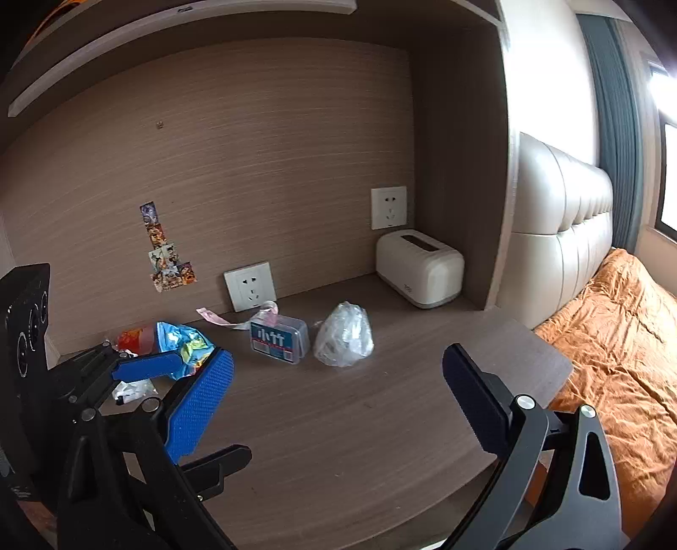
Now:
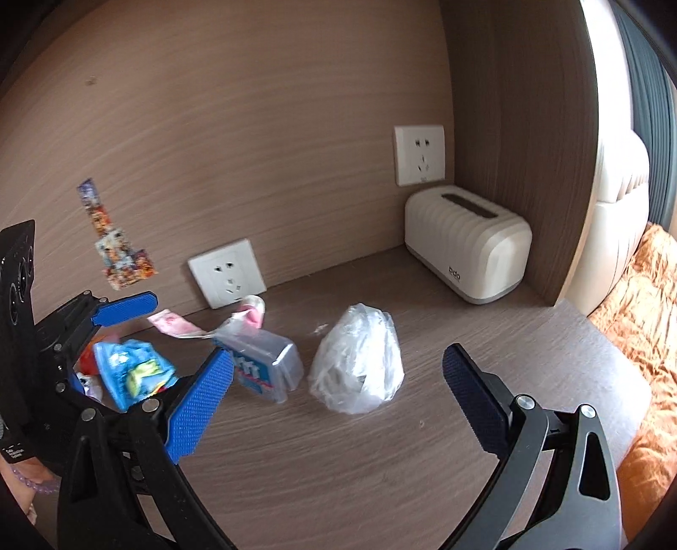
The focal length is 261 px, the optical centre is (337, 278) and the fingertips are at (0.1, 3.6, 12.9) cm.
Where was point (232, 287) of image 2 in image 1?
[253, 296]
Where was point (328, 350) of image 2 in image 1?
[326, 330]
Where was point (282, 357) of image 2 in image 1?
[300, 330]
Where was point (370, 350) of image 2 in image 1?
[352, 328]
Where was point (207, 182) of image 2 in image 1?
[244, 220]
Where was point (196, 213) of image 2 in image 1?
[234, 240]
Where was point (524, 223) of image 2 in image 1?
[457, 253]
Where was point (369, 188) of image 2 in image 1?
[352, 231]
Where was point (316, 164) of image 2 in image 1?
[318, 213]
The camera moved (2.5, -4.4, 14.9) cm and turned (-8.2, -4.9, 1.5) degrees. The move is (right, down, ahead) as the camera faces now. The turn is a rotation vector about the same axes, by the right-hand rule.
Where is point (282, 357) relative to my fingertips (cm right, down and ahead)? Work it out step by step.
Match in image 1: (300, 330)
Lens distortion: small
Without the rotation = (300, 330) rotated by (8.2, 4.9, -1.5) degrees = (324, 292)
Shift in y = 292 - 357 = -65 px
Pixels from centre = 292 - 278 = 14 px
Depth = (focal length × move down - pixels from centre × move ahead) / shift = (261 × (-4.4) - 14 × 14.9) / (-65) = (-1148.4 - 208.6) / (-65) = -1357 / (-65) = 20.9 cm
Right of the camera ≈ -4.7 cm
Down from the camera ≈ 6.7 cm
Offset = (right, down, depth) - fingertips = (-4.7, 6.7, 20.9) - (0.1, 3.6, 12.9) = (-4.8, 3.1, 8.0) cm
Is that point where the fingertips would close? no
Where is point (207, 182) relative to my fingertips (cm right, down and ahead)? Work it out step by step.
Match in image 1: (244, 220)
Lens distortion: too large to triangulate
Estimated depth ≈ 25.8 cm
Right of the camera ≈ -15.0 cm
Down from the camera ≈ -11.0 cm
Offset = (right, down, depth) - fingertips = (-15.0, -11.0, 25.8) - (0.1, 3.6, 12.9) = (-15.1, -14.6, 12.9) cm
Is that point where the fingertips would close? no
